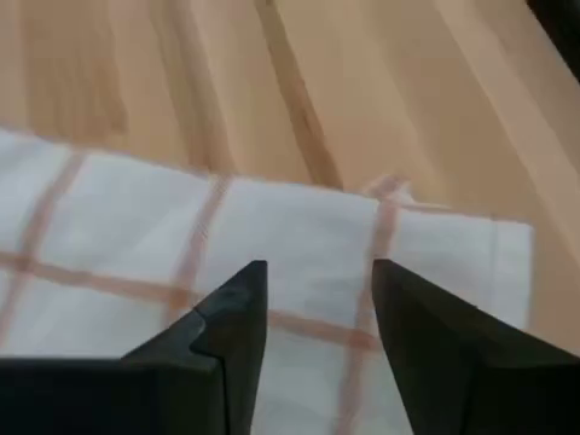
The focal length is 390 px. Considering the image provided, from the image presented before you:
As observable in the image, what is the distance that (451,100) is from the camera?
0.196m

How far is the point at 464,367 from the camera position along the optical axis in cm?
6.4

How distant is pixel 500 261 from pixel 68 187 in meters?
0.190

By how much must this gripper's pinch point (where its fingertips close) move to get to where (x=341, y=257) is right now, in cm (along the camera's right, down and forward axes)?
(1.3, -0.1, 5.5)

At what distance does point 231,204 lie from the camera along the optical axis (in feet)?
0.560

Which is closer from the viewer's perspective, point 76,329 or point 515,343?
point 515,343

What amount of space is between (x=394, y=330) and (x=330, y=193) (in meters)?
0.092

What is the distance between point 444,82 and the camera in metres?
0.200

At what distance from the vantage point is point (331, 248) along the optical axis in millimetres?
166

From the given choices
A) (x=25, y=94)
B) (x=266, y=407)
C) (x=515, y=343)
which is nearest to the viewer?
(x=515, y=343)

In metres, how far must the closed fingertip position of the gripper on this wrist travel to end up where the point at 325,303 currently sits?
0.051

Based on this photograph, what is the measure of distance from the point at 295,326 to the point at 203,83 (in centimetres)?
12.3

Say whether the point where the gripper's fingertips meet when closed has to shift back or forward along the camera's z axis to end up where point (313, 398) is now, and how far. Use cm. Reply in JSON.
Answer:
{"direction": "forward", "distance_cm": 3.6}

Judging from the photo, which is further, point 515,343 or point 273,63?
point 273,63

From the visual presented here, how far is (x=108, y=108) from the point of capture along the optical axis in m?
0.184

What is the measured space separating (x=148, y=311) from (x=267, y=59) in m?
0.134

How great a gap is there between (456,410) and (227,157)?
0.139 m

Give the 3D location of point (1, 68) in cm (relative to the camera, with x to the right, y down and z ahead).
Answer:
(-14.2, -7.4, 18.8)

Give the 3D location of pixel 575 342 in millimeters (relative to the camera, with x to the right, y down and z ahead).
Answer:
(114, 50, 158)

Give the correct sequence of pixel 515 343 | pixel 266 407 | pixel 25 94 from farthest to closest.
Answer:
1. pixel 25 94
2. pixel 266 407
3. pixel 515 343

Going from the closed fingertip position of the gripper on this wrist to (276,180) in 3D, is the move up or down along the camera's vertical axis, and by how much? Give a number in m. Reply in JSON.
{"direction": "up", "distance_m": 0.035}

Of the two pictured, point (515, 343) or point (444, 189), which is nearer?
point (515, 343)

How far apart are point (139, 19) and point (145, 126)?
2.62 inches

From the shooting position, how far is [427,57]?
20.5 cm

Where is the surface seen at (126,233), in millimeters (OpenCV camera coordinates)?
(-70, 7, 165)

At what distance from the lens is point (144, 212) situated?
0.550ft

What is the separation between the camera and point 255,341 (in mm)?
87
